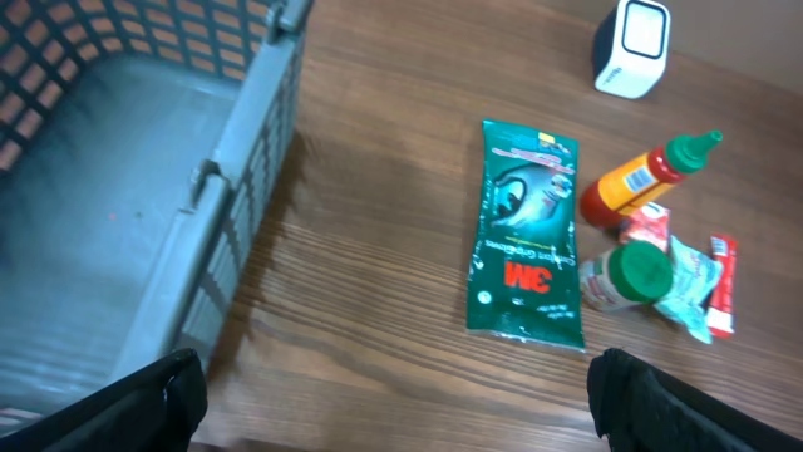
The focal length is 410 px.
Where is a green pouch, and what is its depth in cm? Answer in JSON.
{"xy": [522, 268], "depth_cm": 48.2}
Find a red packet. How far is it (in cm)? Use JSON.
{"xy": [723, 244], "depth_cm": 57.2}
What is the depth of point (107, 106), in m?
0.431
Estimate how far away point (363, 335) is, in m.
0.433
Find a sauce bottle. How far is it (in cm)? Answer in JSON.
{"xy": [643, 180], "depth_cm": 45.3}
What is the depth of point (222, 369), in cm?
39.4
